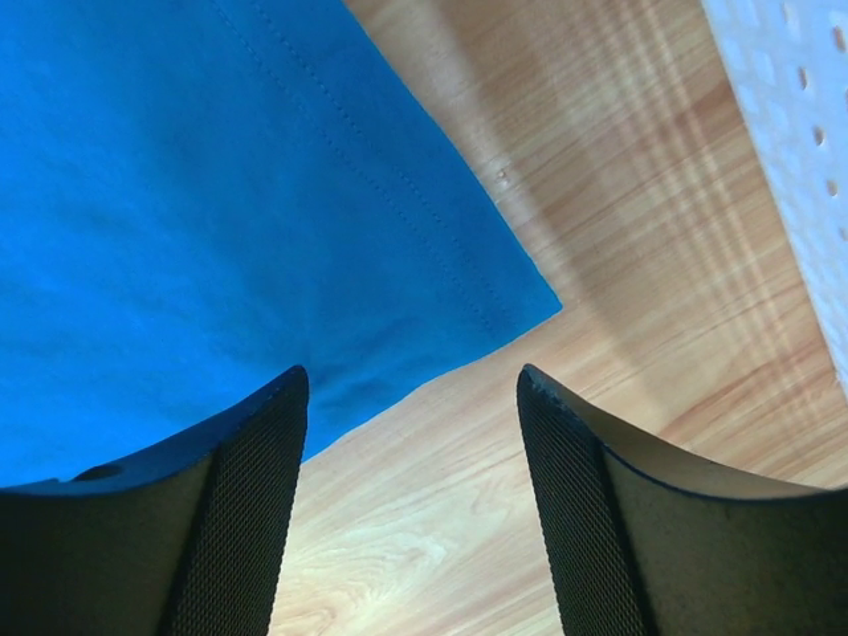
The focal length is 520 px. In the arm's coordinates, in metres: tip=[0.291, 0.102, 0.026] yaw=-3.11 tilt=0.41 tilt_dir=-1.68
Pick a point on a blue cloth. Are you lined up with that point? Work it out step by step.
Blue cloth: pixel (233, 202)
Where the gripper would land: (412, 370)
Offset right in the picture: about -0.045 m
Offset up in the picture: about 0.053 m
Picture right, in the arm's axes = (cos(yaw), sin(yaw)) = (cos(-3.11), sin(-3.11)) = (-1.000, -0.032)
Picture up, in the arm's axes = (-sin(yaw), cos(yaw)) = (0.032, -1.000)
Move = offset right * picture right + offset up * picture up = -0.045 * (-1.000, -0.032) + 0.053 * (0.032, -1.000) = (0.047, -0.052) m
Target = tip + move = (0.291, 0.102) + (0.047, -0.052) = (0.338, 0.050) m
Length of the move = sqrt(0.047^2 + (-0.052)^2) = 0.070 m
Lined up (within 0.02 m)? 0.070 >= 0.02, so no
